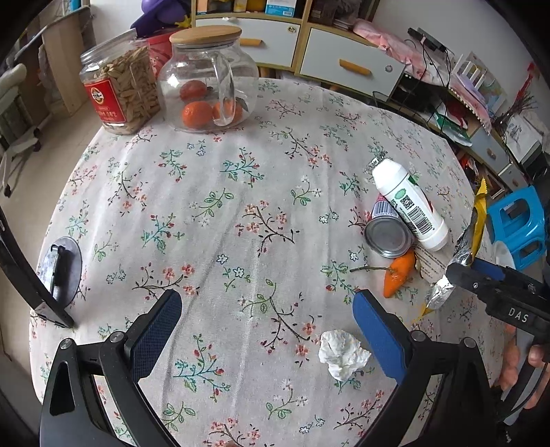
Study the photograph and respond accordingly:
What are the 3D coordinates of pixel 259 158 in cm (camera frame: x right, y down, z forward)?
(-1.0, -8.2, 22.8)

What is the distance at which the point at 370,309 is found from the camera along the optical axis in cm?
8.6

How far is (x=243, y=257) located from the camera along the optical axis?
179 mm

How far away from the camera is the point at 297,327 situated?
159 mm

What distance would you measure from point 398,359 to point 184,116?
28.4cm

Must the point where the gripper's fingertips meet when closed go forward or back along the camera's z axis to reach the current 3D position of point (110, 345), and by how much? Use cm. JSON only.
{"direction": "back", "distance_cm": 7.6}

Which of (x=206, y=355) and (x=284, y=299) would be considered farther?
(x=284, y=299)

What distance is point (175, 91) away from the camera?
0.597 feet

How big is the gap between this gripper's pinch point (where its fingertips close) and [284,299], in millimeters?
45

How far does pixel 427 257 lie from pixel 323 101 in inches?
11.31

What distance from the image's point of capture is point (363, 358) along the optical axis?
0.13 meters

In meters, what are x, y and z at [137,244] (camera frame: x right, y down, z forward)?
(-0.122, 0.013, 0.169)

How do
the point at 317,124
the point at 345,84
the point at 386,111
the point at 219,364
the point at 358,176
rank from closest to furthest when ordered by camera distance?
the point at 219,364
the point at 358,176
the point at 317,124
the point at 386,111
the point at 345,84

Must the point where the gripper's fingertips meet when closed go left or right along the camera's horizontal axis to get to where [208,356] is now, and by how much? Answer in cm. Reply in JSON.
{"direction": "left", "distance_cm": 4.7}

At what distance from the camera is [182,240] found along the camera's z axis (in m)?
0.18

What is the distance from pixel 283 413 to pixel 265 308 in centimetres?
9.5

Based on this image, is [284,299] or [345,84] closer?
[284,299]

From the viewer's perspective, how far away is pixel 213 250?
178 mm

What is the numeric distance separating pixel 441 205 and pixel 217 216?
0.34 meters

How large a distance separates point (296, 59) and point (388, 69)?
34.4 centimetres

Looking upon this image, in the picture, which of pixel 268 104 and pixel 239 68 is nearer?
pixel 239 68

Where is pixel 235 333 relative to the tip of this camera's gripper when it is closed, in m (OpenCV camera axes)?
(-0.026, 0.045, 0.021)

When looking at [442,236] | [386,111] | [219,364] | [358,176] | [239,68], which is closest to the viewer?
[219,364]

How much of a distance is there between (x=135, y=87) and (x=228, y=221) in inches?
9.27

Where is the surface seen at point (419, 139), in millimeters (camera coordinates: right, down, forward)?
(319, -195, 329)

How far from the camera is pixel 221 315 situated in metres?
0.16

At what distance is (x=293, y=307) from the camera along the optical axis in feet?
0.55
